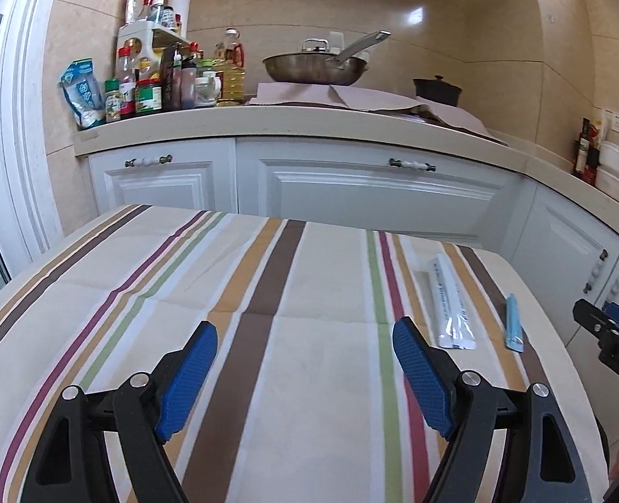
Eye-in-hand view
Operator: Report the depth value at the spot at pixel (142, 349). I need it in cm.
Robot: Around 19.2 cm.
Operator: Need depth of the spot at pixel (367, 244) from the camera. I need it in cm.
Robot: It's roughly 38.4 cm from the lens.
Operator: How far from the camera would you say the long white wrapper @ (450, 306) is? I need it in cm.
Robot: 24.9 cm, roughly.
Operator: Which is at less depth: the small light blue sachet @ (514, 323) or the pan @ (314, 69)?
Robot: The small light blue sachet is closer to the camera.
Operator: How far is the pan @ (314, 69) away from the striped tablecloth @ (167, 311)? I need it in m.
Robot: roughly 0.677 m
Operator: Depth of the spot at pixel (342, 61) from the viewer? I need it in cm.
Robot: It's about 56.8 cm away.
